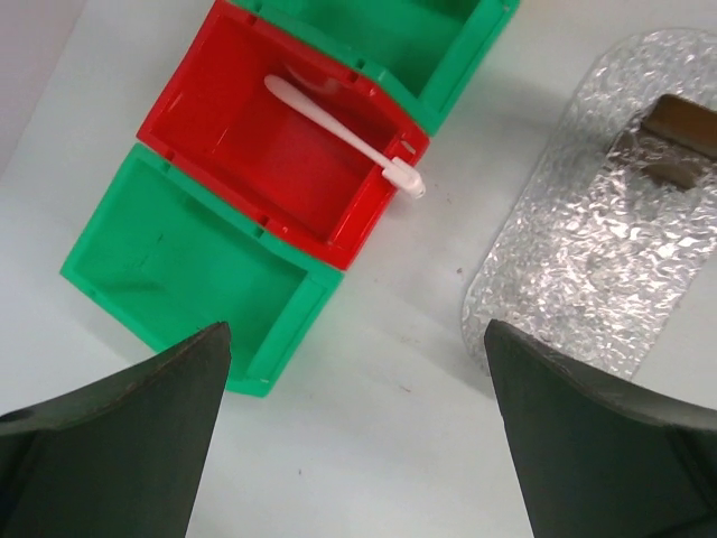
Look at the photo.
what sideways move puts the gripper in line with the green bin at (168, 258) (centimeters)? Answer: left by 17.7
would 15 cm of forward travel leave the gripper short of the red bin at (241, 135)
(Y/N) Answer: Y
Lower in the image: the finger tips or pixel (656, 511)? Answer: pixel (656, 511)
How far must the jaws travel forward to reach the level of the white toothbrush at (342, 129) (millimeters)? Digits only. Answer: 212
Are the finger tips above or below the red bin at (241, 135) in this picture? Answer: below
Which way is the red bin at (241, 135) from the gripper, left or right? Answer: left
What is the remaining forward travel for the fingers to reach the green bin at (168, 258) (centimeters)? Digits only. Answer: 18.6
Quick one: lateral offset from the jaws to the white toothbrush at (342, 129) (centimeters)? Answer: left by 1.3
